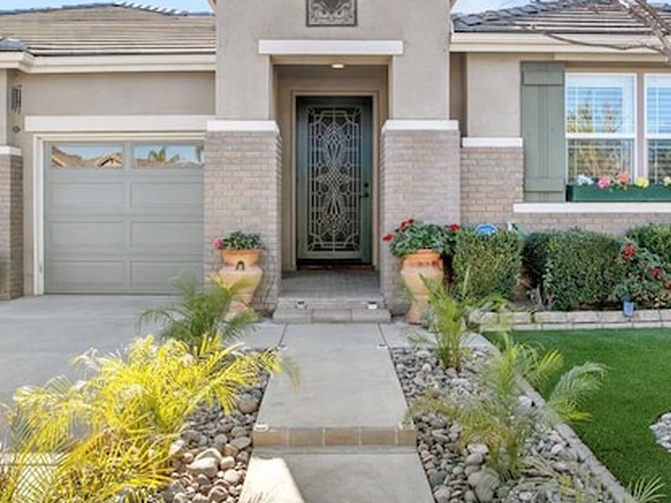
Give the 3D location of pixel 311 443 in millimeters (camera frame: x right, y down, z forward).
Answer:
(-154, 1218, 3788)

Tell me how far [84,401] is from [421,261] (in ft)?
15.3

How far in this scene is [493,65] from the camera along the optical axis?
832 cm

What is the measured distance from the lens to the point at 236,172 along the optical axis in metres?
7.68

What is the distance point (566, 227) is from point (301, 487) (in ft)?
21.1

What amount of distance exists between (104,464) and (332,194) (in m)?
7.61

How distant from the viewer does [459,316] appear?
5.43m

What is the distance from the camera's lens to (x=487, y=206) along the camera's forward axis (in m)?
8.32

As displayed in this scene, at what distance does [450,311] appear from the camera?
17.0 ft

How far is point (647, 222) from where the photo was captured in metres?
8.37

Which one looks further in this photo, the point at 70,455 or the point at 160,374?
the point at 160,374

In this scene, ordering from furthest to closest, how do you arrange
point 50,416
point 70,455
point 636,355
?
point 636,355 → point 50,416 → point 70,455

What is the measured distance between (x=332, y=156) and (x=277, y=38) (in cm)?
274

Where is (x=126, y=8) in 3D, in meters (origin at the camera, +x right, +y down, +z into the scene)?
(-4.63, -5.39, 12.66)

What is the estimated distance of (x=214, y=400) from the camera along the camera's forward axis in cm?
448

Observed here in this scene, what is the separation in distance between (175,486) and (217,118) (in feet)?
17.8

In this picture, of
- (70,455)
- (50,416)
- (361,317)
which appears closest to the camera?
(70,455)

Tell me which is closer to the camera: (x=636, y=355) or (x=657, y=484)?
(x=657, y=484)

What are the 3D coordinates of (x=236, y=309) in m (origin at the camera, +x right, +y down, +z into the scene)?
(-1.25, 0.73, 7.44)

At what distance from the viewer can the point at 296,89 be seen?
9710 mm

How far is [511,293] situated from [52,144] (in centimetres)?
746

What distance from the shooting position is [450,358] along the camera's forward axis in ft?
17.2

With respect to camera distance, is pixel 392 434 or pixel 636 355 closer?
pixel 392 434
